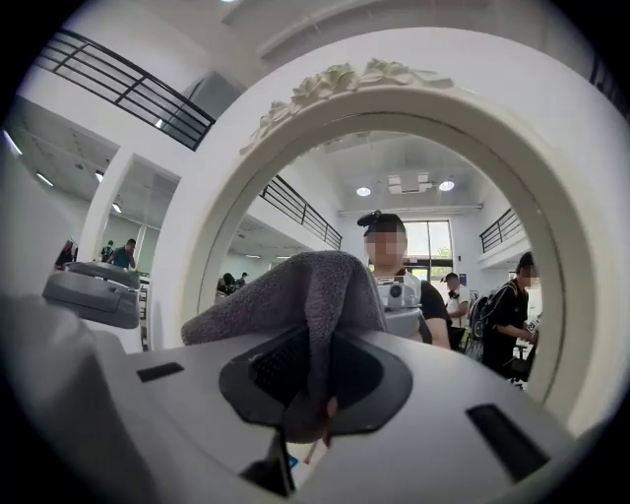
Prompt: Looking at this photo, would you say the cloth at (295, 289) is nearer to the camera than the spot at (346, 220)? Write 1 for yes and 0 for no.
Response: 1

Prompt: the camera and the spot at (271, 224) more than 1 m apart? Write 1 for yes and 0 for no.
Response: 1

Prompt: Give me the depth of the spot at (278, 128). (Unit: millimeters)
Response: about 182 mm

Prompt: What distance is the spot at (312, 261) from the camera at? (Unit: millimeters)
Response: about 103 mm

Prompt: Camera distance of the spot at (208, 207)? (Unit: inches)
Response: about 8.6 in

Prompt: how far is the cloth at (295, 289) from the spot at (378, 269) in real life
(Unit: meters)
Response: about 0.557 m

